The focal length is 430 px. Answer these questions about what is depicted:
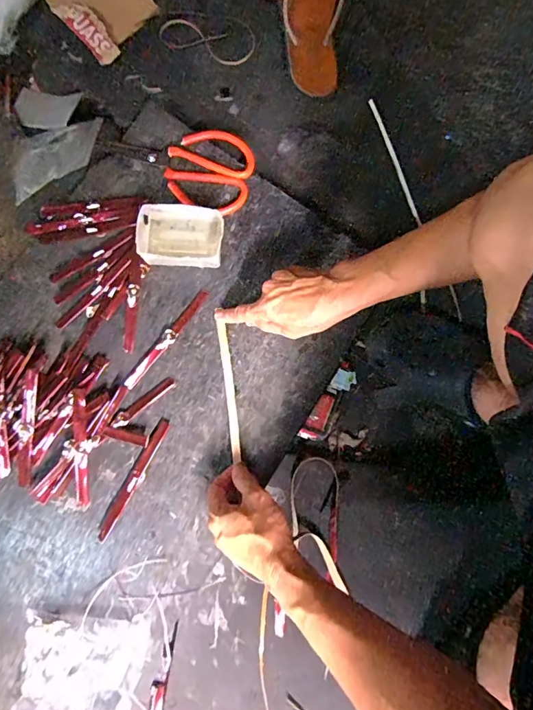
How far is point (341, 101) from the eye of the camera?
605 mm

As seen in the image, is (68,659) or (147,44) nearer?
(68,659)

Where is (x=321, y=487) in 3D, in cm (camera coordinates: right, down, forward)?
(7.1, 16.6, 56.0)

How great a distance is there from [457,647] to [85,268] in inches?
24.12

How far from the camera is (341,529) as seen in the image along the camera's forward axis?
54.6 cm

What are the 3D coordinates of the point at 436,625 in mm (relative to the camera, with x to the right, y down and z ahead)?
(188, 296, 493)

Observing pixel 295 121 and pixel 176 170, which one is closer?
pixel 176 170

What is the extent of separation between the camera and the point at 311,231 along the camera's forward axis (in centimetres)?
56.6

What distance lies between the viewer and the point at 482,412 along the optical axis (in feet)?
1.751

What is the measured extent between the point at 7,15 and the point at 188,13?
24.8 cm

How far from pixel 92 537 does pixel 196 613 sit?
15.3 centimetres

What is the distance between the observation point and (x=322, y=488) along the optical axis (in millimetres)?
560

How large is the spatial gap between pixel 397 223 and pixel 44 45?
1.852 ft

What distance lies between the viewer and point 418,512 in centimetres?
54.5

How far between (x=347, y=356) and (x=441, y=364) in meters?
0.119

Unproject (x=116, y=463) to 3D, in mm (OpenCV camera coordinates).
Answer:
(-185, 131, 546)

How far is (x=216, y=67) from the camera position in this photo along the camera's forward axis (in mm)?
595

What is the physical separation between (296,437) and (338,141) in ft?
1.410

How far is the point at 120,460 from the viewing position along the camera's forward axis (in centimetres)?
54.6

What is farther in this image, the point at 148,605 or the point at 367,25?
the point at 367,25

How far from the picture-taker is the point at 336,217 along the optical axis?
0.575 m
